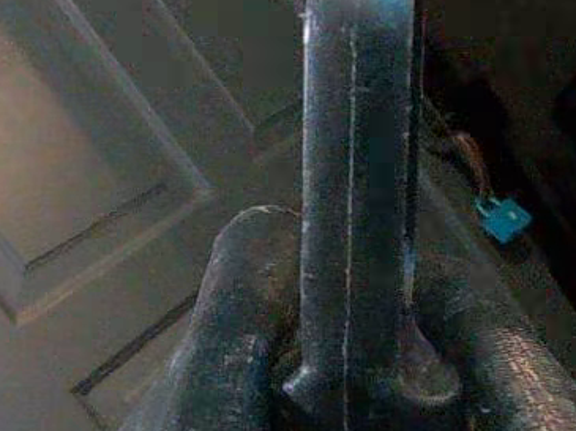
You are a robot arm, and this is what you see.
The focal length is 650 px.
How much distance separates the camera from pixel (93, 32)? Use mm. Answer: 725 millimeters
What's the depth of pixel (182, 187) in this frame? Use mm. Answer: 706 millimeters
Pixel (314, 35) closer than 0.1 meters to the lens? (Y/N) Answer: Y
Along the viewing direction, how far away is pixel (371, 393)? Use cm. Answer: 6.1 centimeters
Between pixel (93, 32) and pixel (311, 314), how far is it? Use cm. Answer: 72.7 centimeters
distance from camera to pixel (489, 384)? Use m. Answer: 0.062 meters
